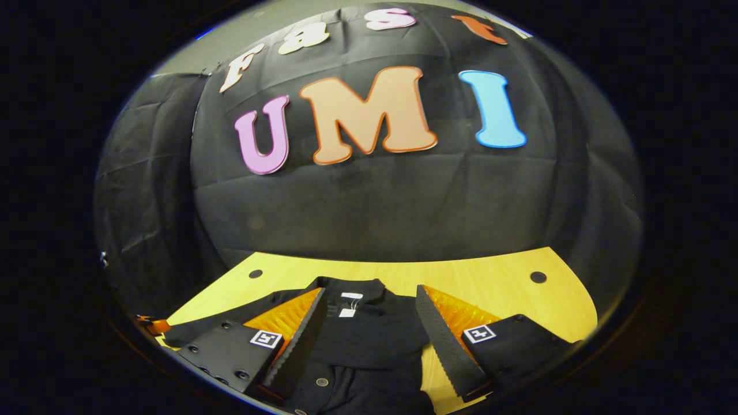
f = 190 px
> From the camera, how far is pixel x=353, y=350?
24.0 centimetres
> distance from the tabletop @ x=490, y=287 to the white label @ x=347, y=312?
32.7 centimetres
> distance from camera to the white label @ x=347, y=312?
33.5 centimetres
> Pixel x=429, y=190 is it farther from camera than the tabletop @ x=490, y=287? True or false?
true
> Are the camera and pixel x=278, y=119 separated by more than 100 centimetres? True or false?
false
